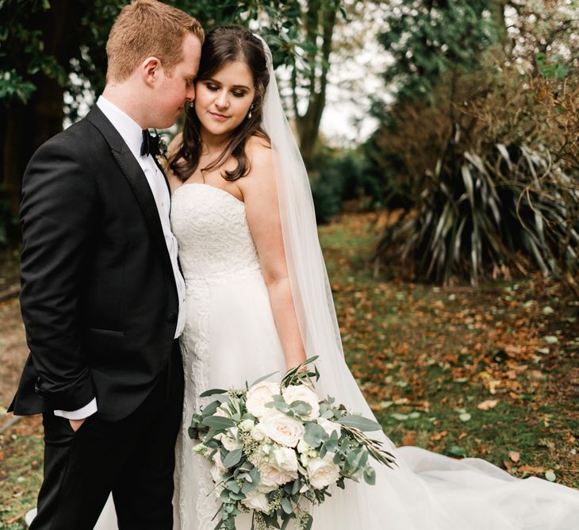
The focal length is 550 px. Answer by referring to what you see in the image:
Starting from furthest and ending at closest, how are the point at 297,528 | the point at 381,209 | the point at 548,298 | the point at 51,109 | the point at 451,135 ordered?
1. the point at 381,209
2. the point at 51,109
3. the point at 451,135
4. the point at 548,298
5. the point at 297,528

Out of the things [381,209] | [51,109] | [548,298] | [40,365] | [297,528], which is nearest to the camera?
[40,365]

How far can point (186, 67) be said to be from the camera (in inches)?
86.7

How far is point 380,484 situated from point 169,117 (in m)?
2.13

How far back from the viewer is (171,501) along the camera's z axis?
2555 millimetres

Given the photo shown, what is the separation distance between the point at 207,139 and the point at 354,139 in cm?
1090

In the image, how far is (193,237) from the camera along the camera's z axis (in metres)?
2.50

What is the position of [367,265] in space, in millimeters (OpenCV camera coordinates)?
(1228, 6, 8703)

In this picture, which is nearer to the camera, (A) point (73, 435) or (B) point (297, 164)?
(A) point (73, 435)

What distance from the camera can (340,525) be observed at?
246 centimetres

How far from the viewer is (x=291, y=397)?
205cm

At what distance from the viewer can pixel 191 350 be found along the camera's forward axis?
2.57 metres

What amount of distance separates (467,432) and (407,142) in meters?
5.30

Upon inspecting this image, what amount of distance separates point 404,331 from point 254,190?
4.05 meters

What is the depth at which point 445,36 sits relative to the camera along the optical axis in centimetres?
1029

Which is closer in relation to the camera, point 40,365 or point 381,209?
point 40,365

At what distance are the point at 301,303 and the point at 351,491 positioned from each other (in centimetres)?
86

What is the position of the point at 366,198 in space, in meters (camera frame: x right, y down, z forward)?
(2.10, -1.80, 15.06)

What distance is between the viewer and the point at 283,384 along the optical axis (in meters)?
2.21

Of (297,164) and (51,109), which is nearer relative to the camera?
(297,164)

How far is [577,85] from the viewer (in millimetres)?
3764

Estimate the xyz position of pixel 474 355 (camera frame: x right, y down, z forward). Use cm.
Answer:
(173, 84, 517)

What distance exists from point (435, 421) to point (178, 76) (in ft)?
10.5
